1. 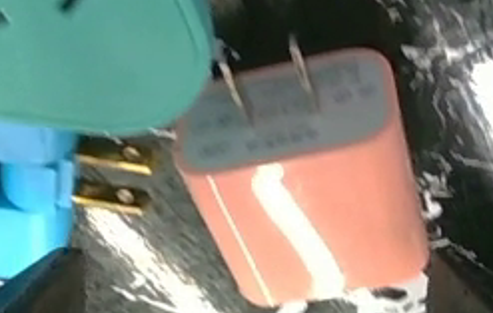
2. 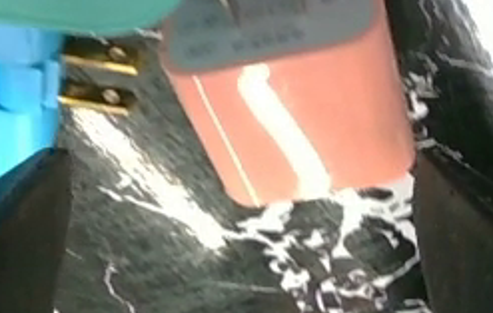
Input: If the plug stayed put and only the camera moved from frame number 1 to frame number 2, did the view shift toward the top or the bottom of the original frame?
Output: the bottom
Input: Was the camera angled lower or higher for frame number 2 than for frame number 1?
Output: lower
